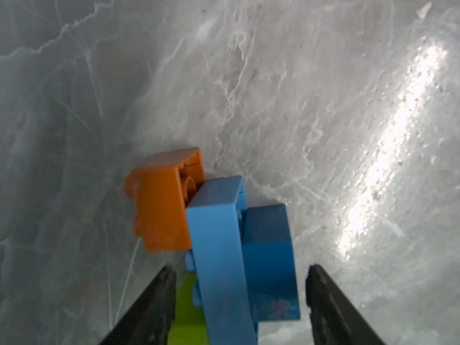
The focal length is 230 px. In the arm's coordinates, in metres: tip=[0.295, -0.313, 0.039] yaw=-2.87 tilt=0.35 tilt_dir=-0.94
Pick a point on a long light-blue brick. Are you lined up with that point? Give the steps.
Long light-blue brick: pixel (219, 252)
Where the gripper would land: (245, 276)
Error right in the image ~ -0.009 m
Error up in the image ~ 0.014 m
Image right, in the arm's axes = (cos(yaw), sin(yaw)) = (cos(-2.87), sin(-2.87)) = (-0.963, -0.268)
Image up, in the arm's axes = (-sin(yaw), cos(yaw)) = (0.268, -0.963)
Move = error right * image right + error up * image up = -0.009 * (-0.963, -0.268) + 0.014 * (0.268, -0.963) = (0.012, -0.011) m
Target = tip + move = (0.295, -0.313) + (0.012, -0.011) = (0.307, -0.324) m
Length of the move = sqrt(0.012**2 + (-0.011)**2) = 0.016 m
Lined up (within 0.02 m)? 0.016 < 0.02, so yes
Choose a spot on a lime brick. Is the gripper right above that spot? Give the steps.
Lime brick: pixel (188, 314)
Where the gripper would land: (245, 276)
Error right in the image ~ -0.016 m
Error up in the image ~ 0.001 m
Image right, in the arm's axes = (cos(yaw), sin(yaw)) = (cos(-2.87), sin(-2.87)) = (-0.963, -0.268)
Image up, in the arm's axes = (-sin(yaw), cos(yaw)) = (0.268, -0.963)
Move = error right * image right + error up * image up = -0.016 * (-0.963, -0.268) + 0.001 * (0.268, -0.963) = (0.016, 0.003) m
Target = tip + move = (0.295, -0.313) + (0.016, 0.003) = (0.311, -0.310) m
Length of the move = sqrt(0.016**2 + 0.003**2) = 0.016 m
Lined up (within 0.02 m)? 0.016 < 0.02, so yes
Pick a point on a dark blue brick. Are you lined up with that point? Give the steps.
Dark blue brick: pixel (269, 252)
Where the gripper would land: (245, 276)
Error right in the image ~ 0.010 m
Error up in the image ~ 0.014 m
Image right, in the arm's axes = (cos(yaw), sin(yaw)) = (cos(-2.87), sin(-2.87)) = (-0.963, -0.268)
Image up, in the arm's axes = (-sin(yaw), cos(yaw)) = (0.268, -0.963)
Move = error right * image right + error up * image up = 0.010 * (-0.963, -0.268) + 0.014 * (0.268, -0.963) = (-0.006, -0.016) m
Target = tip + move = (0.295, -0.313) + (-0.006, -0.016) = (0.289, -0.329) m
Length of the move = sqrt((-0.006)**2 + (-0.016)**2) = 0.017 m
Lined up (within 0.02 m)? 0.017 < 0.02, so yes
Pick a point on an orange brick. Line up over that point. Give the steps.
Orange brick: pixel (163, 201)
Where the gripper would land: (245, 276)
Error right in the image ~ -0.030 m
Error up in the image ~ 0.031 m
Image right, in the arm's axes = (cos(yaw), sin(yaw)) = (cos(-2.87), sin(-2.87)) = (-0.963, -0.268)
Image up, in the arm's axes = (-sin(yaw), cos(yaw)) = (0.268, -0.963)
Move = error right * image right + error up * image up = -0.030 * (-0.963, -0.268) + 0.031 * (0.268, -0.963) = (0.037, -0.022) m
Target = tip + move = (0.295, -0.313) + (0.037, -0.022) = (0.332, -0.335) m
Length of the move = sqrt(0.037**2 + (-0.022)**2) = 0.043 m
Lined up before the move (within 0.02 m)? 0.043 >= 0.02, so no
